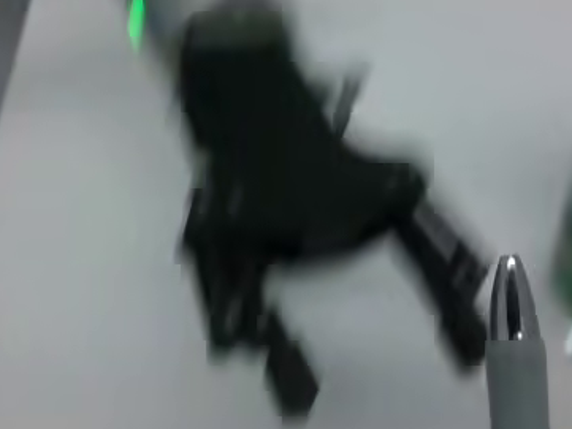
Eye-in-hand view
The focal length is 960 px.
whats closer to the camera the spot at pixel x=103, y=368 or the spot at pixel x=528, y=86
spot at pixel x=103, y=368

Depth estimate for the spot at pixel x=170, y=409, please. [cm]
41.0

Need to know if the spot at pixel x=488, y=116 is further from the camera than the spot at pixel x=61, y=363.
Yes

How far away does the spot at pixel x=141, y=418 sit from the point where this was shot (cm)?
40.7

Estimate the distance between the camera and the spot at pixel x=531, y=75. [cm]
55.9

